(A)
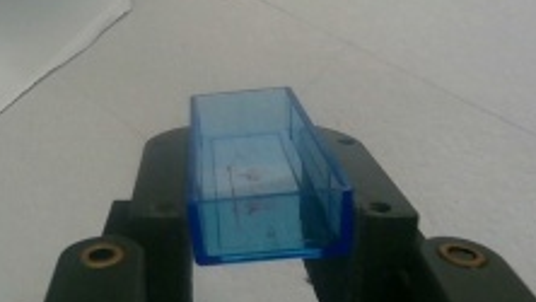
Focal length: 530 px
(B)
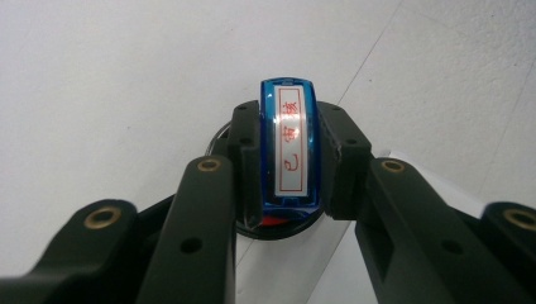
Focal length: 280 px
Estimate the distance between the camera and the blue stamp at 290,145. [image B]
~3.6 inches
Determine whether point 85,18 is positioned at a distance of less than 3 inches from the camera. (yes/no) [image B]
No
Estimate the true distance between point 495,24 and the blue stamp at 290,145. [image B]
~7.6 inches
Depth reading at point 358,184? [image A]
~3.3 inches
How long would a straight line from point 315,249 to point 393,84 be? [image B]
~4.4 inches
